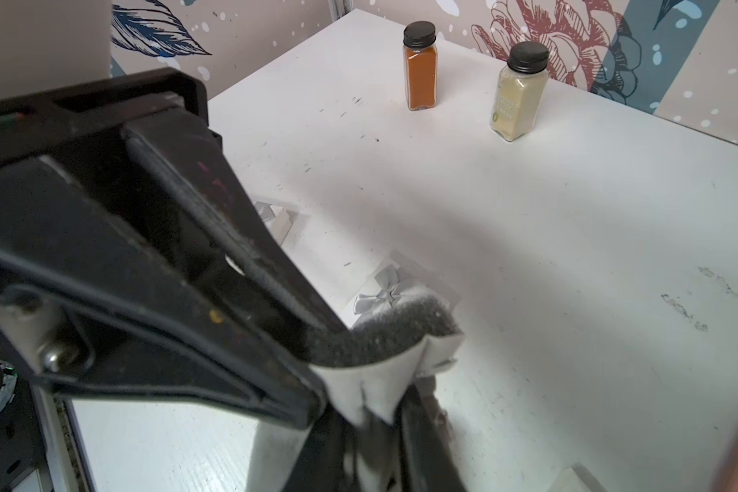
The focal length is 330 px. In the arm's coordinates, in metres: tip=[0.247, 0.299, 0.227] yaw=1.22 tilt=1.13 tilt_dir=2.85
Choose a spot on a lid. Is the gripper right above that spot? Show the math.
Lid: pixel (529, 53)
Spot straight below the gripper: (372, 401)
Gap right in the image ≈ 0.165 m
Gap up in the image ≈ 0.346 m
Image right, in the arm's axes = (cos(yaw), sin(yaw)) = (cos(1.22), sin(1.22)) = (0.344, 0.939)
Image up, in the arm's axes = (-sin(yaw), cos(yaw)) = (-0.939, 0.344)
Move = gap right × image right + gap up × image up = 0.165 × (0.344, 0.939) + 0.346 × (-0.939, 0.344) = (-0.268, 0.274) m
Target = tip + move = (0.247, 0.299) + (-0.268, 0.274) = (-0.021, 0.573) m
Distance to move = √((-0.268)² + 0.274²) = 0.383 m
Lined up (within 0.02 m)? 0.383 ≥ 0.02, so no
